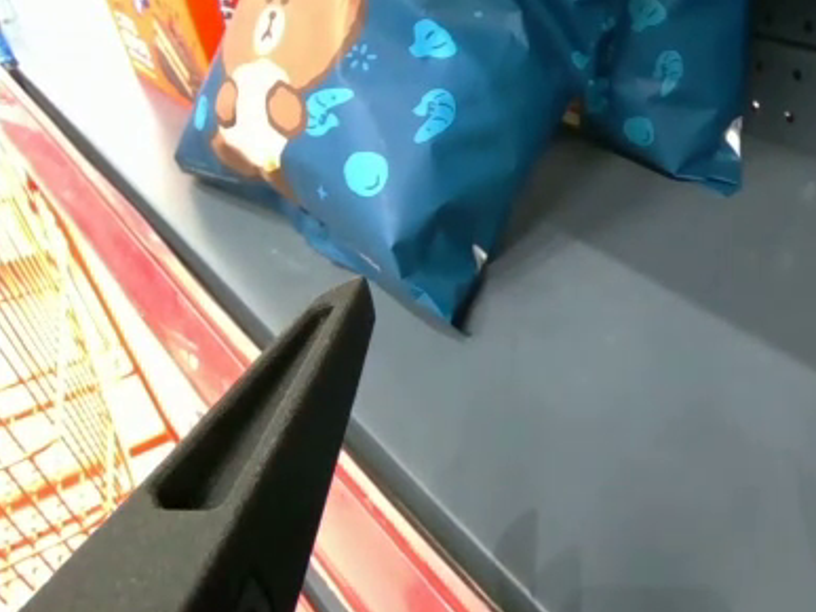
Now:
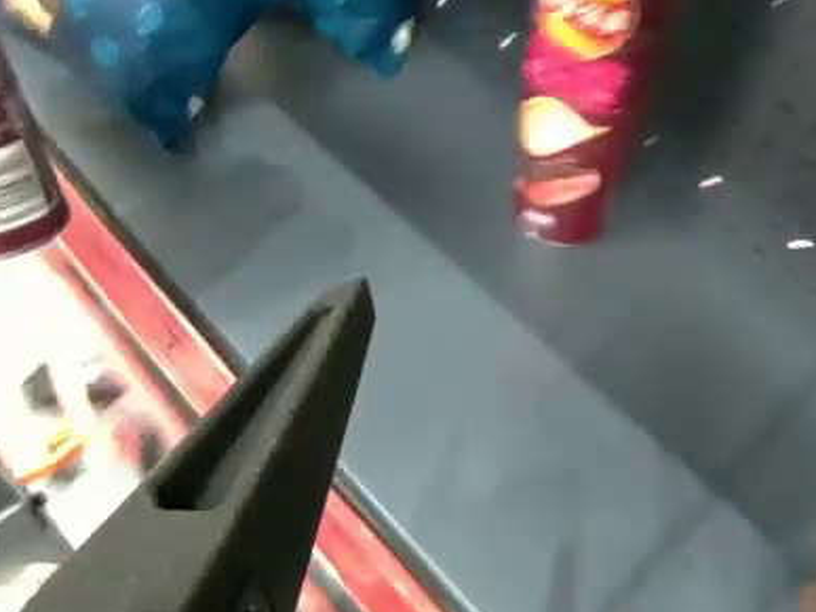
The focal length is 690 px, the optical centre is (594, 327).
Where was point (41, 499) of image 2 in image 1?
out of view
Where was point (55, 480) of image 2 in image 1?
out of view
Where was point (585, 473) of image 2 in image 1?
out of view
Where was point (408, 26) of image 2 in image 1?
[737, 126]
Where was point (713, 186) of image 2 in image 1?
out of view
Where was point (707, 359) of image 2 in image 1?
out of view
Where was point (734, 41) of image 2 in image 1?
out of view
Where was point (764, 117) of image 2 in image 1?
out of view
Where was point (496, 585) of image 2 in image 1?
out of view
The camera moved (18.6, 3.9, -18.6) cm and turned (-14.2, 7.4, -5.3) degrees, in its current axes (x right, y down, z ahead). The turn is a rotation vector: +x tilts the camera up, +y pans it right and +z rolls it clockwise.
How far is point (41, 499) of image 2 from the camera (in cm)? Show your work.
Same point in image 1: out of view, so can't triangulate
Estimated depth ≈ 43.0 cm
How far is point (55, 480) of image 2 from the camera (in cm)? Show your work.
Same point in image 1: out of view, so can't triangulate
Estimated depth ≈ 43.9 cm
